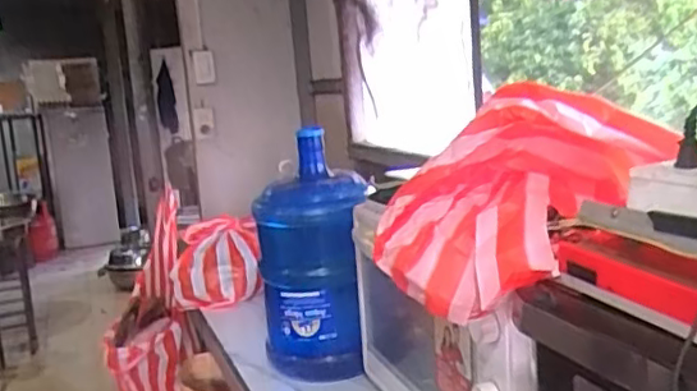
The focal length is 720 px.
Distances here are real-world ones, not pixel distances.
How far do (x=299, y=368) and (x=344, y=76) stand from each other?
1.337 meters

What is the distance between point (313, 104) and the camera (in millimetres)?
2924

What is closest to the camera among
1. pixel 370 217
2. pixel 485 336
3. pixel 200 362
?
pixel 485 336

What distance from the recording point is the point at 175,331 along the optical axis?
2.050m

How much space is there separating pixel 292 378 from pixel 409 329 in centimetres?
33.7

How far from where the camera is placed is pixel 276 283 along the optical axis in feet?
4.652

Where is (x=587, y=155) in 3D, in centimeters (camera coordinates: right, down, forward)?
(31.1, -5.2, 93.1)

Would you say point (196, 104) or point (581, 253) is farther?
point (196, 104)

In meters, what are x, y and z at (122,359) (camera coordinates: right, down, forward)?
(-0.590, 0.429, 1.925)

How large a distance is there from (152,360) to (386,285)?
95.6 centimetres

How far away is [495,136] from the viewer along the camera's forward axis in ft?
3.000

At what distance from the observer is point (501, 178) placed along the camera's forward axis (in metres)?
0.994

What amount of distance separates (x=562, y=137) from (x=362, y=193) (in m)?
0.494

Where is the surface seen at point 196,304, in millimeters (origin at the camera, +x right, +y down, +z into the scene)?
(-397, 286, 1916)

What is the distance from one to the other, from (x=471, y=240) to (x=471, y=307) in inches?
3.53

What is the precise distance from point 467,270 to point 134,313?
1.196 metres

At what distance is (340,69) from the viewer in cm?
257.9

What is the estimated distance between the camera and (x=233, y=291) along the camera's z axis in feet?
5.916

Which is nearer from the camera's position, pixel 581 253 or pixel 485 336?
pixel 581 253

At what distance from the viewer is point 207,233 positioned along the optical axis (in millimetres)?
2061

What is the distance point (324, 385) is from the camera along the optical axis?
1456 mm

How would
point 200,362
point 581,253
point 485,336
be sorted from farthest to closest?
point 200,362 → point 485,336 → point 581,253

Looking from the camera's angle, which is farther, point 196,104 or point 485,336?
point 196,104
